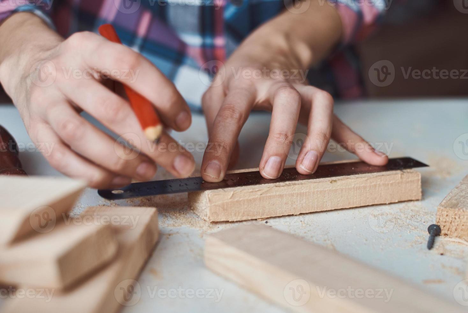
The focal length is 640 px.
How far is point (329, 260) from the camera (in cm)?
35.2
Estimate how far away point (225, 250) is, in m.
0.362
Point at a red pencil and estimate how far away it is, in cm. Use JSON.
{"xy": [136, 98], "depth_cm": 37.9}
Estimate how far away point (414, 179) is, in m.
0.457
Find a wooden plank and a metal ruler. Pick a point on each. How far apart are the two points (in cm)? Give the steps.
Wooden plank: pixel (306, 195), depth ≈ 43.6 cm
Metal ruler: pixel (254, 178), depth ≈ 44.6 cm
Difference in the image plane ≈ 3.7 cm
Depth difference = 44.6 - 43.6 = 1.0 cm
Total distance = √(difference in the image plane² + depth difference²) = √(3.7² + 1.0²) = 3.8 cm
